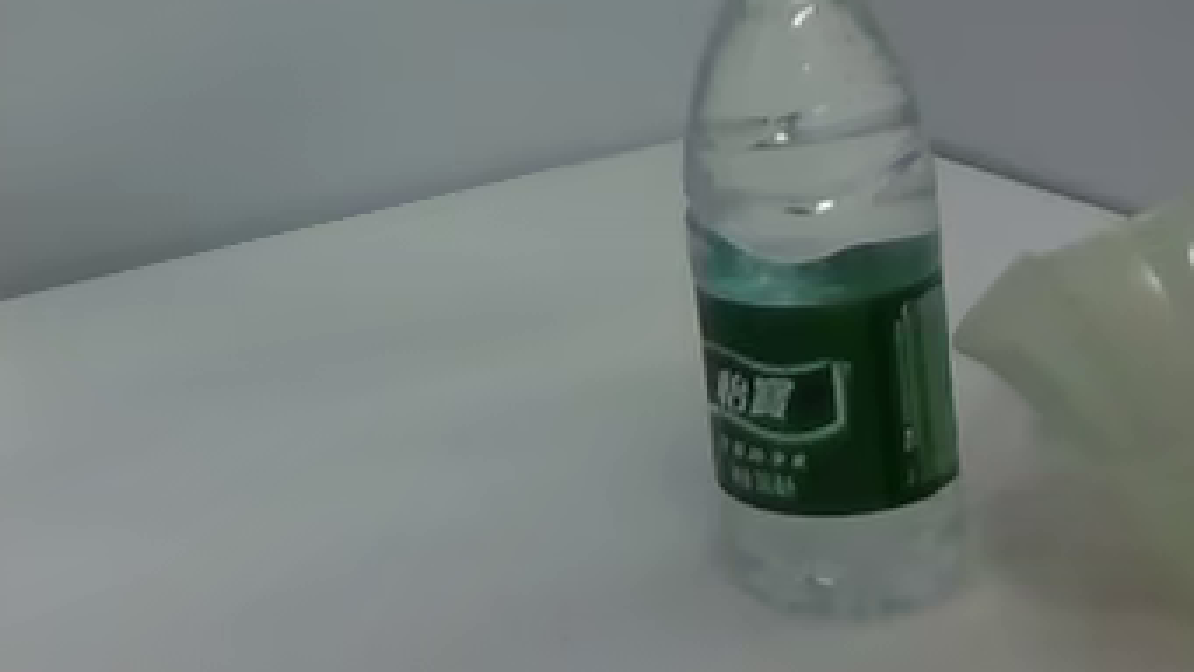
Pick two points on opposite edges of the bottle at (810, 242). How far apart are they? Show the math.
Real size ≈ 5.5 cm
Endpoints: (695, 252), (936, 233)
Size in pixels = √((936 − 695)² + (252 − 233)²) = 242 px
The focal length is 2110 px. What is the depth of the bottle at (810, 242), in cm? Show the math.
Depth = focal length × real size ÷ size in pixels = 2110 × 5.5 ÷ 242 = 48.0 cm
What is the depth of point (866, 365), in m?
0.48
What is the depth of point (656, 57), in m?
0.95
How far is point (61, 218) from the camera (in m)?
0.88
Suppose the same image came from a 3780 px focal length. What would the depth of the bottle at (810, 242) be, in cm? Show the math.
Depth = focal length × real size ÷ size in pixels = 3780 × 5.5 ÷ 242 = 85.9 cm
